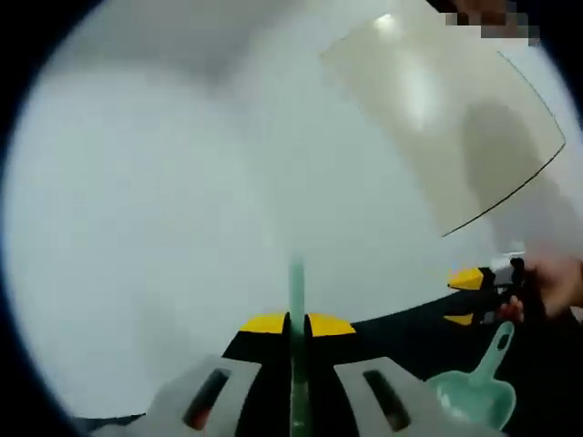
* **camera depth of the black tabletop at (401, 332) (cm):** 33.4
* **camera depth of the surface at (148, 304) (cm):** 34.4
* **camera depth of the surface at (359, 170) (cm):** 51.7
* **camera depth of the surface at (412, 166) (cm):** 41.6
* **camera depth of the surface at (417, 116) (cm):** 37.9
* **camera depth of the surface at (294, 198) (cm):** 68.0
